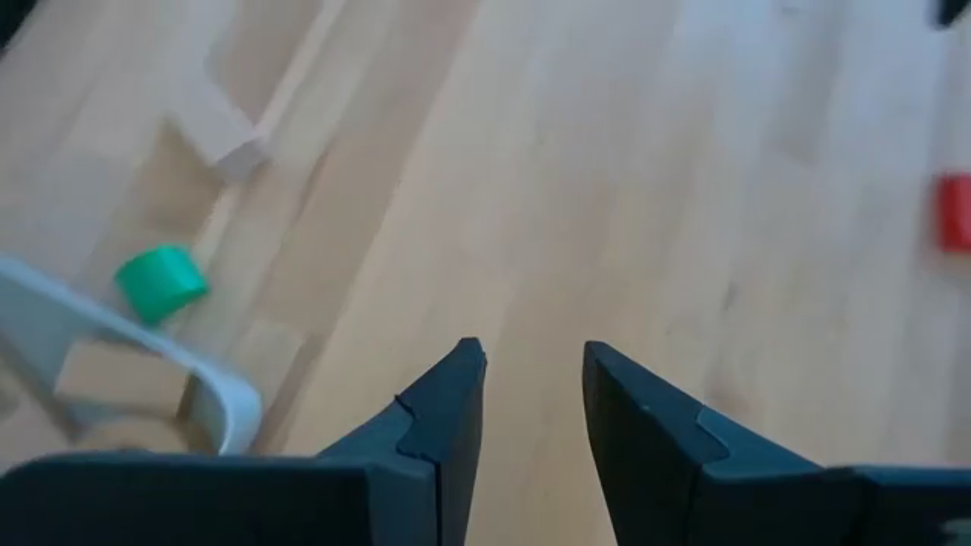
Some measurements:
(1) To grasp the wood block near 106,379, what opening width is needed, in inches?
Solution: 1.1 inches
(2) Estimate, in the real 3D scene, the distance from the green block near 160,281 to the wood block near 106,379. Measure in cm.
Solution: 5.6 centimetres
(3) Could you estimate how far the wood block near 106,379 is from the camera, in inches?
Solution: 9.8 inches
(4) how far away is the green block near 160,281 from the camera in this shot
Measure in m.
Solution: 0.264 metres
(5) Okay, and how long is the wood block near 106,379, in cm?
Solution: 6.0 centimetres
